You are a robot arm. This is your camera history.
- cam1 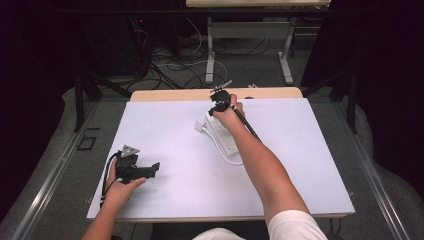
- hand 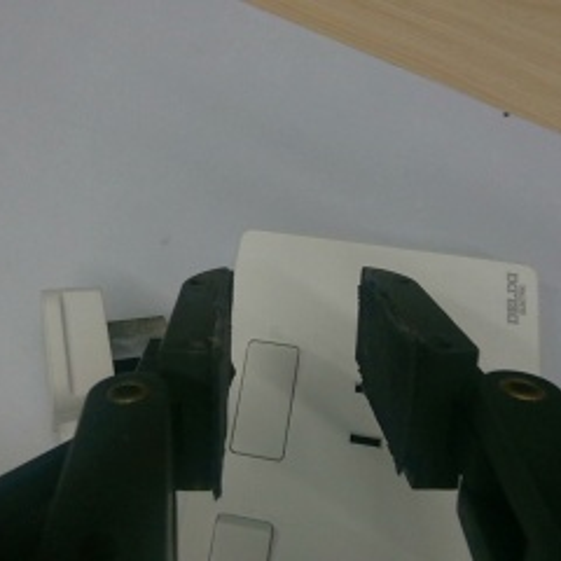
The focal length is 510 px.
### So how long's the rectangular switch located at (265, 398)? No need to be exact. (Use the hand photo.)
3 centimetres

